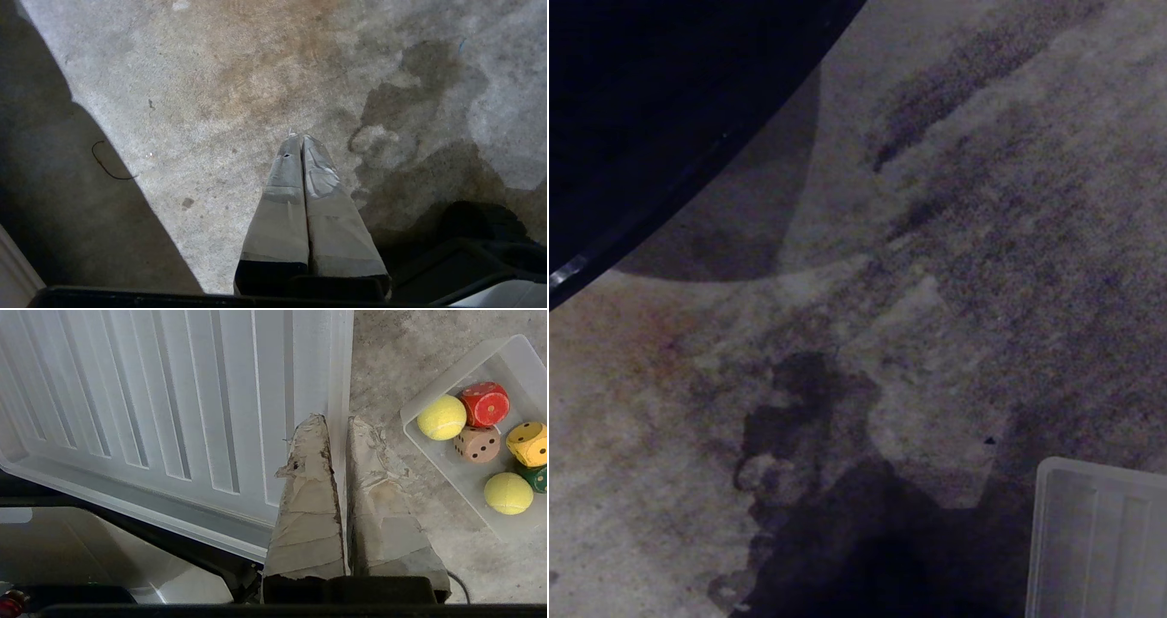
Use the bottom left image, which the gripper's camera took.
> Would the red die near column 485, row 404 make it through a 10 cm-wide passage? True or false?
true
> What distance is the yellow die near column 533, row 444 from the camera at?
I'd say 43.2 cm.
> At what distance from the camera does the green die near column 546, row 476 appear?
Maybe 44.9 cm.
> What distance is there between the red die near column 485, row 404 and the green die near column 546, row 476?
roughly 15.4 cm
